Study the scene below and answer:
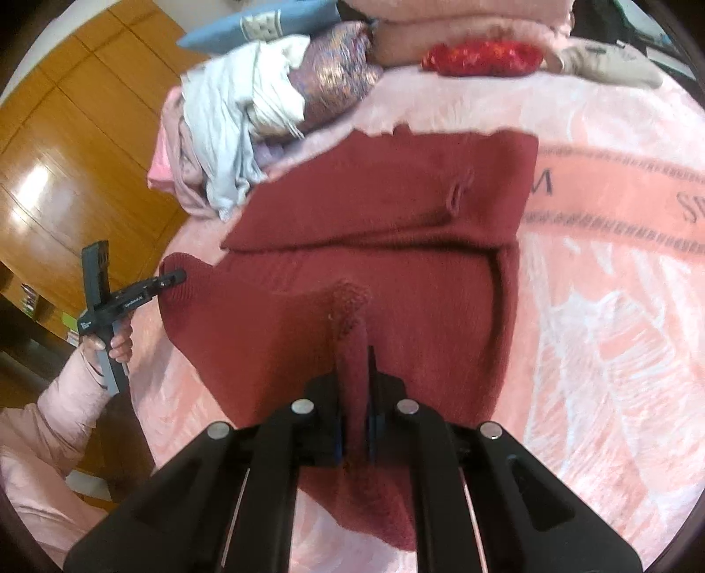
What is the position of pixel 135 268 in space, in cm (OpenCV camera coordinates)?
(-152.5, -15.0, 142.9)

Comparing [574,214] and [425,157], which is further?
[425,157]

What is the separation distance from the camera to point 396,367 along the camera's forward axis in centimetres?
19.3

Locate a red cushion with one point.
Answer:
[480,57]

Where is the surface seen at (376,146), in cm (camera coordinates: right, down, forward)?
(3.5, -21.8, 36.9)

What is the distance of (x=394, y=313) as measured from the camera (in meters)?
0.218

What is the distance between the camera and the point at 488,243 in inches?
7.32

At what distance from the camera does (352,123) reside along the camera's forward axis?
48.9 centimetres

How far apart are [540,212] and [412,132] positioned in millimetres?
230

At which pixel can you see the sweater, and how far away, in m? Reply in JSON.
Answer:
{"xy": [396, 211], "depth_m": 0.270}

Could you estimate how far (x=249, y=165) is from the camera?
20.70 inches

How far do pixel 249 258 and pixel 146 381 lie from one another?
39.4 centimetres

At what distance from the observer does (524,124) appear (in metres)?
0.249

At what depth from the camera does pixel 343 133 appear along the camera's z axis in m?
0.477

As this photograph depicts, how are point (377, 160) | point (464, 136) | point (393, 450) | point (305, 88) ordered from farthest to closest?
point (305, 88), point (377, 160), point (464, 136), point (393, 450)

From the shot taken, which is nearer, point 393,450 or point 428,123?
point 393,450

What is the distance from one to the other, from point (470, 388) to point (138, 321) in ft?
3.022

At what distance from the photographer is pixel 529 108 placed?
0.259 m

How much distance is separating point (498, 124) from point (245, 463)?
0.412 m
